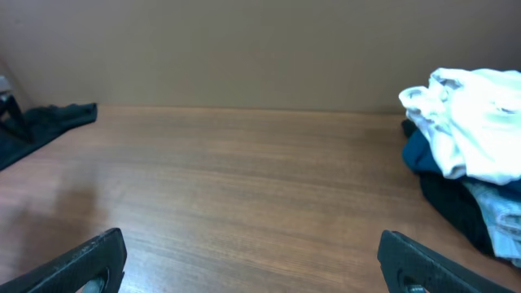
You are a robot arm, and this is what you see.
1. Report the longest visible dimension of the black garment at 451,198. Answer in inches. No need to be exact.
around 4 inches
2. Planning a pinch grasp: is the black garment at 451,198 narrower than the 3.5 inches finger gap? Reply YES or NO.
YES
